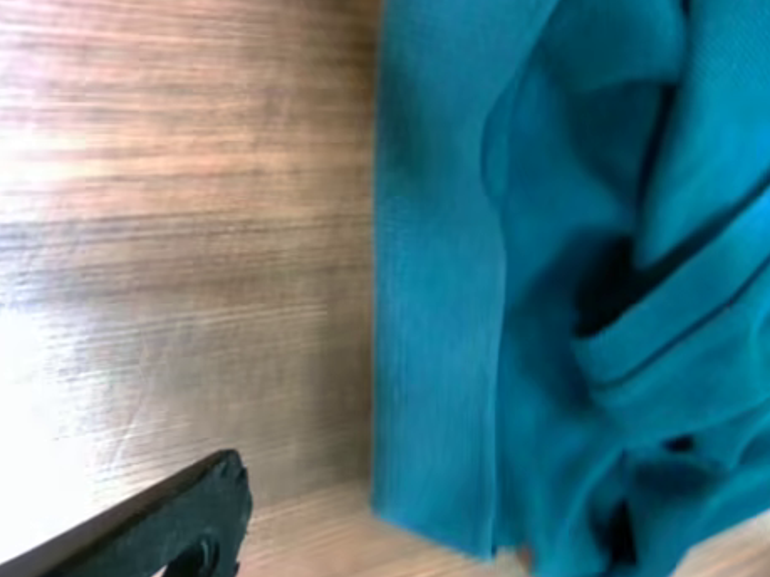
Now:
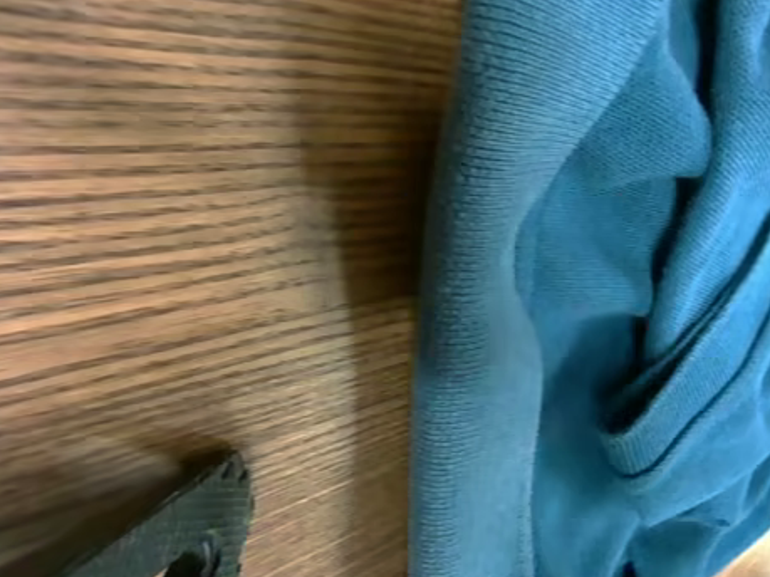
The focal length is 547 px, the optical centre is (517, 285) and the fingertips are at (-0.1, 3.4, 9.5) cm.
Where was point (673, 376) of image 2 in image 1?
[651, 291]
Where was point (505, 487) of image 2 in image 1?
[467, 372]
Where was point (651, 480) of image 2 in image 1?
[624, 394]
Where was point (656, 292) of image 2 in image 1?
[641, 208]
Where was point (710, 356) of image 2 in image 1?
[697, 279]
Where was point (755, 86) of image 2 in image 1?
out of view
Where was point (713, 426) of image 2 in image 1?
[699, 354]
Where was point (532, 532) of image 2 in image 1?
[496, 428]
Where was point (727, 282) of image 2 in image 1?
[728, 211]
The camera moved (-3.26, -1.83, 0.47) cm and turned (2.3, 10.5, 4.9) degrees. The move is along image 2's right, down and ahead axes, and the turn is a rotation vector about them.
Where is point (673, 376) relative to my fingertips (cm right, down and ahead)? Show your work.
Same point in image 1: (651, 291)
Lens distortion: small
With the camera's turn undone = (651, 291) rotated by (-2.3, -10.5, -4.9) degrees = (549, 306)
Parallax in x = 549 − 673 = -124 px
Pixels from centre = 549 − 517 = 32 px
Depth = (focal length × move right − pixels from centre × move ahead) / parallax = (547 × (-3.26) − 32 × 0.47) / (-124) = (-1783.22 − 15.04) / (-124) = -1798.26 / (-124) = 14.5 cm
Right of the camera = (x − centre x) × depth / focal length = (673 − 517) × 14.5 / 547 = 4.1 cm
Down from the camera = (y − centre y) × depth / focal length = (376 − 285) × 14.5 / 547 = 2.4 cm
Offset = (right, down, depth) − fingertips = (4.1, 2.4, 14.5) − (-0.1, 3.4, 9.5) = (4.2, -1.0, 5.0) cm
Between the fingers? no
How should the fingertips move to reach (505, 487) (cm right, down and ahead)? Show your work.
Same point in image 1: (467, 372)
Lens distortion: small
With the camera's turn undone = (467, 372) rotated by (-2.3, -10.5, -4.9) degrees = (371, 407)
Parallax in x = 371 − 505 = -134 px
Pixels from centre = 371 − 517 = -146 px
Depth = (focal length × move right − pixels from centre × move ahead) / parallax = (547 × (-3.26) − (-146) × 0.47) / (-134) = (-1783.22 − (-68.62)) / (-134) = -1714.6 / (-134) = 12.8 cm
Right of the camera = (x − centre x) × depth / focal length = (505 − 517) × 12.8 / 547 = -0.3 cm
Down from the camera = (y − centre y) × depth / focal length = (487 − 285) × 12.8 / 547 = 4.7 cm
Offset = (right, down, depth) − fingertips = (-0.3, 4.7, 12.8) − (-0.1, 3.4, 9.5) = (-0.2, 1.3, 3.3) cm
Between the fingers? no
